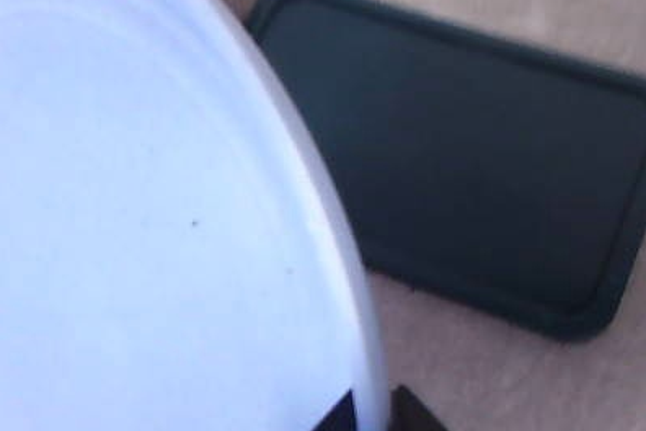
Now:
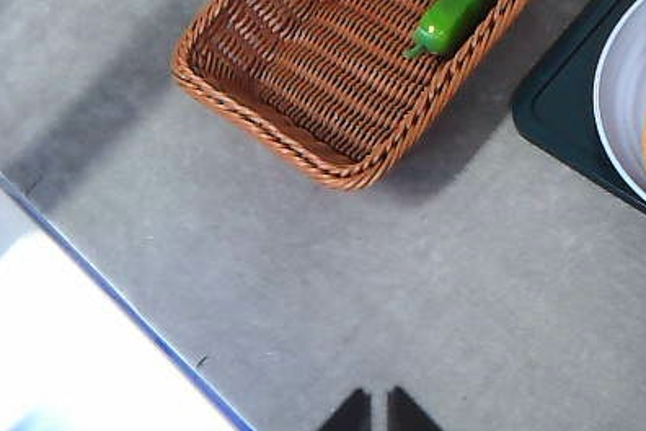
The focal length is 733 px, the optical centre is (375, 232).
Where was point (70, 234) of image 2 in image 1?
out of view
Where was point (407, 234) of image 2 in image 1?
hidden
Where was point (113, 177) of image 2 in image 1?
out of view
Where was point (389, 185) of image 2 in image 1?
hidden
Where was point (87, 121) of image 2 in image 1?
out of view
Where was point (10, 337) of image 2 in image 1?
out of view
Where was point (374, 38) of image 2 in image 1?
out of view
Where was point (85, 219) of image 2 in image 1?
out of view
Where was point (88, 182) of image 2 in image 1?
out of view
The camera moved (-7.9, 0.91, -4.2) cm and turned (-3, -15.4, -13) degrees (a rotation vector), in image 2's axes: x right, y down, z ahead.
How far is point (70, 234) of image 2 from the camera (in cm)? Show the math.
Match in image 1: out of view, so can't triangulate
Depth by eye ~ 55.2 cm
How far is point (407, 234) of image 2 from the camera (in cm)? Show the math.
Match in image 1: hidden, so can't triangulate
Depth by eye ~ 48.0 cm
